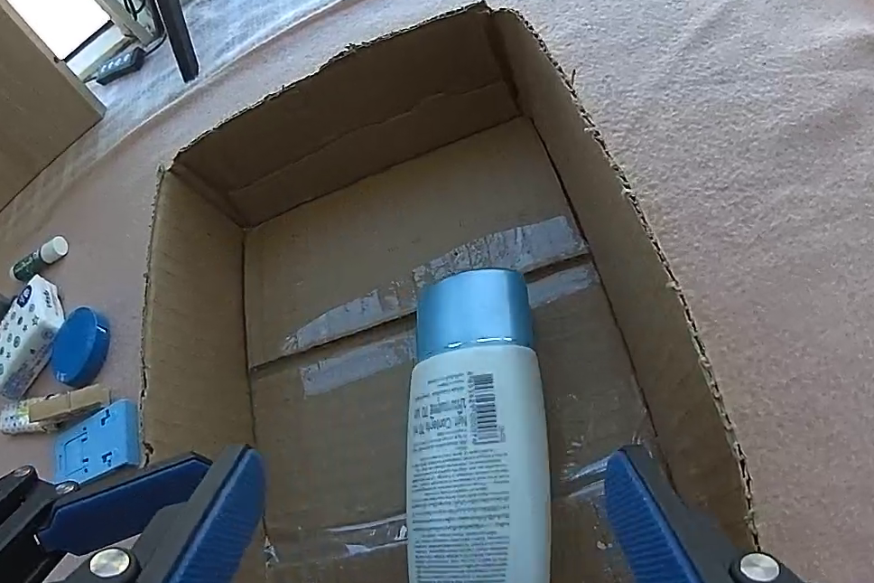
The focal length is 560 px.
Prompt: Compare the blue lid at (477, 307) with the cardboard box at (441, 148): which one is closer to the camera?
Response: blue lid

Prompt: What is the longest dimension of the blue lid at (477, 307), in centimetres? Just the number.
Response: 3.9

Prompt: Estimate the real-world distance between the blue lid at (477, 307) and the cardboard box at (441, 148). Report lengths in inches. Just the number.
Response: 3.9

